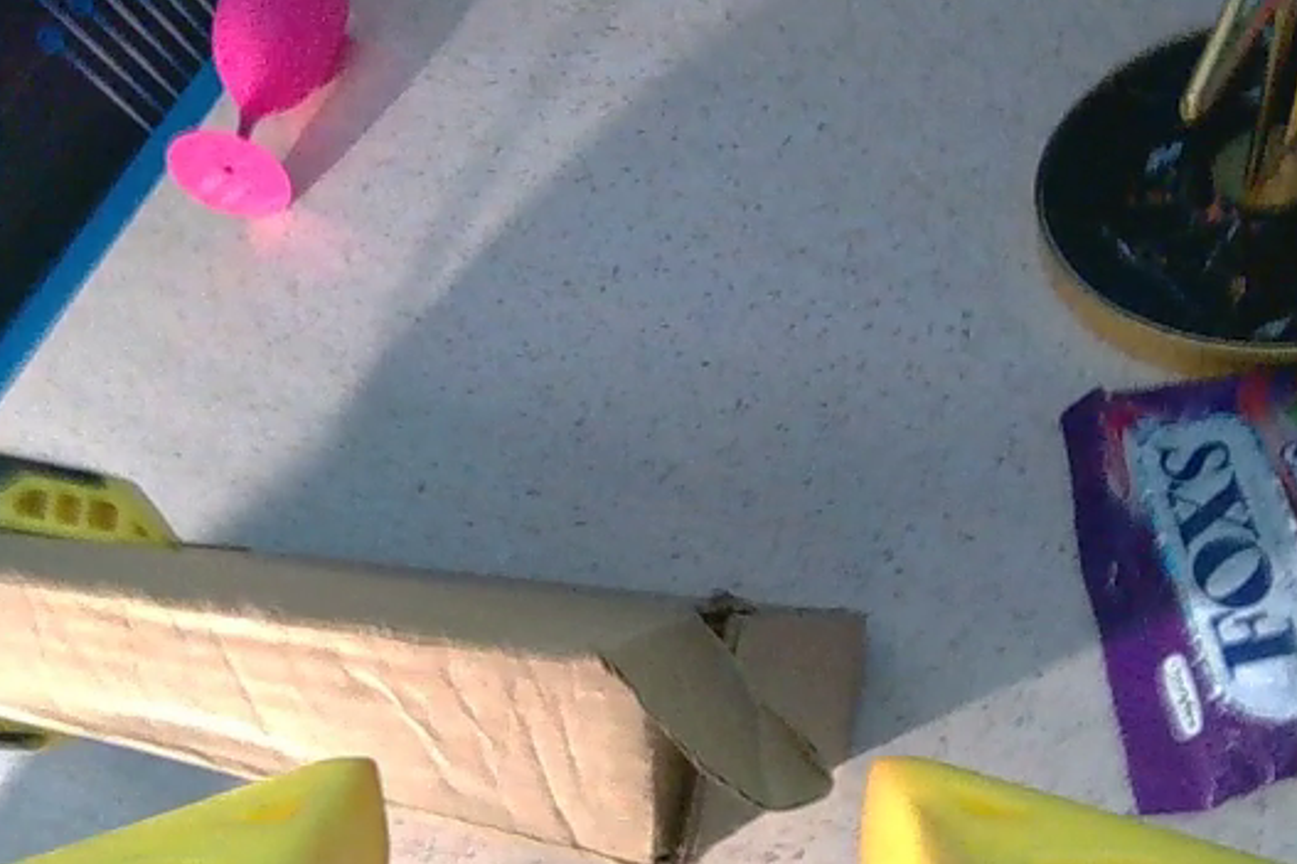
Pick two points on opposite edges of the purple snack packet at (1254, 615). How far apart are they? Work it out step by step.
Physical span ≈ 12.2 cm
Opposite edges: (1224, 380), (1276, 778)
Span in pixels = √((1276 - 1224)² + (778 - 380)²) = 401 px
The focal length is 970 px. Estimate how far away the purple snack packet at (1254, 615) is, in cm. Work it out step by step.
Depth = focal length × physical span / span in pixels = 970 × 12.2 / 401 = 29.5 cm
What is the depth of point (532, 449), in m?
0.445
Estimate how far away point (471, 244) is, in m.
0.530
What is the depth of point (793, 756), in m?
0.175
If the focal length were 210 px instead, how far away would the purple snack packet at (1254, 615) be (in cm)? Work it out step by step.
Depth = focal length × physical span / span in pixels = 210 × 12.2 / 401 = 6.4 cm
